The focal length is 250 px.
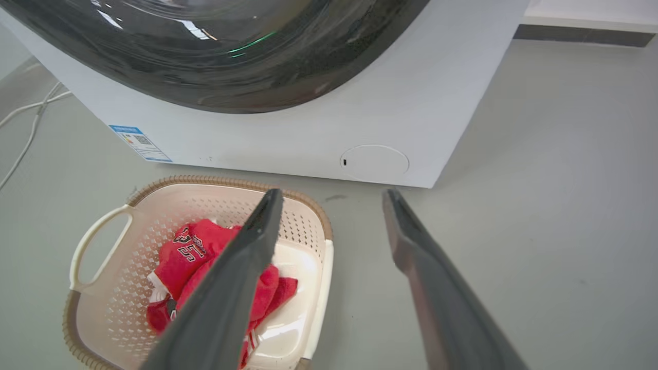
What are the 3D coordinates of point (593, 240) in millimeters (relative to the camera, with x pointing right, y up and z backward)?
(452, -100, -411)

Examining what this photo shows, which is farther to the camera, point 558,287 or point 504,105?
point 504,105

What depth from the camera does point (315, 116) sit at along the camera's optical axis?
0.364 metres

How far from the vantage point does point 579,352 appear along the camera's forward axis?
33.1 cm

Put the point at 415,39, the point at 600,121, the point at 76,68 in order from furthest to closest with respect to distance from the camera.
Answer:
the point at 600,121 → the point at 76,68 → the point at 415,39

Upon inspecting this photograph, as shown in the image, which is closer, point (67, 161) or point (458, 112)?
point (458, 112)

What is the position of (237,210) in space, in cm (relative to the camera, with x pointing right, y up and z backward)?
(-14.9, -4.8, -42.0)

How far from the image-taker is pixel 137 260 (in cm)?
37.5

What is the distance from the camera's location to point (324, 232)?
320 millimetres

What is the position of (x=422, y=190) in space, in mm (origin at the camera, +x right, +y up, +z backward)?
(186, -18, -495)

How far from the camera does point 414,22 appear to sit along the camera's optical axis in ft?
0.775

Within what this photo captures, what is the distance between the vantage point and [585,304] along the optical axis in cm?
36.3

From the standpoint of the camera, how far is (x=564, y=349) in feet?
1.101

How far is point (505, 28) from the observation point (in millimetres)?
228

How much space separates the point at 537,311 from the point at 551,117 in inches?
17.52

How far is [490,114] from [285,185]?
19.80 inches

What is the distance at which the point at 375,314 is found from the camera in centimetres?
38.6

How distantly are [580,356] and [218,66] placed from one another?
607 mm

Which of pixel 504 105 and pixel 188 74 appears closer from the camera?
pixel 188 74

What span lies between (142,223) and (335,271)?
310mm

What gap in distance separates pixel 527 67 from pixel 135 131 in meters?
0.955

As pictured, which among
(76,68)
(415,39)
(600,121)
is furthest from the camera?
(600,121)

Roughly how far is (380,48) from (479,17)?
0.096m
